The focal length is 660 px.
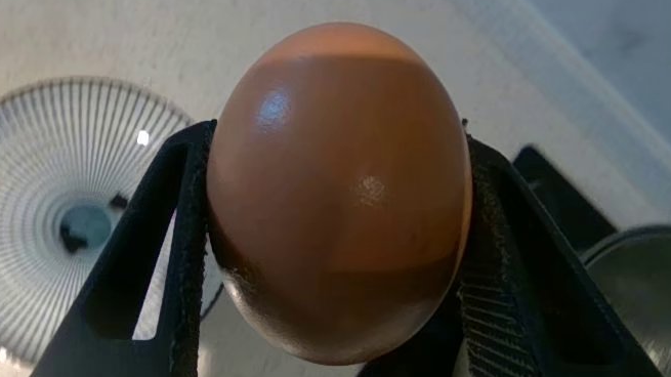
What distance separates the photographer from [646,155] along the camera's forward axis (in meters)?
0.605

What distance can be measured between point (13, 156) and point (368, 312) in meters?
0.352

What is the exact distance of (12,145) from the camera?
0.392m

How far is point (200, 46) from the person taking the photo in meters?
0.478

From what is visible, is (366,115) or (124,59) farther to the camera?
(124,59)

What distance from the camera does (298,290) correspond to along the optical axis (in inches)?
4.20

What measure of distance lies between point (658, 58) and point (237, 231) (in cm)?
52.9

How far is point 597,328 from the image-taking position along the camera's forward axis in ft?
0.310

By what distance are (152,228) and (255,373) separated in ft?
1.123

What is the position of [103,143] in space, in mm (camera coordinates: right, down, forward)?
(-152, -29, 417)

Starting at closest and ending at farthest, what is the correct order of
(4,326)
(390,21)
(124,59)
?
(4,326)
(124,59)
(390,21)

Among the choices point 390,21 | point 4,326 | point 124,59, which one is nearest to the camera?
point 4,326

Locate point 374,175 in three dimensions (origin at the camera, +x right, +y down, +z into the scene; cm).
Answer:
(0.5, -0.2, 10.2)

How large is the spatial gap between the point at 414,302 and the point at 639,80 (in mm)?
529

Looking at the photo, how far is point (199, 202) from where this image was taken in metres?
0.114

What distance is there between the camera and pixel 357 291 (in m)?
0.106

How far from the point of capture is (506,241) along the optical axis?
107 mm

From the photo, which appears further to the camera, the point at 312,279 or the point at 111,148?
the point at 111,148

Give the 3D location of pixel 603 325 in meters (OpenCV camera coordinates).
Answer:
(0.036, 0.019, 0.094)

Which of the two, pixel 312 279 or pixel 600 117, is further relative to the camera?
pixel 600 117

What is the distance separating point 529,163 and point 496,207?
0.469 metres

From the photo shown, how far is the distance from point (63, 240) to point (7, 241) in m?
0.032

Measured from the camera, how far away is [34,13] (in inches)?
17.15
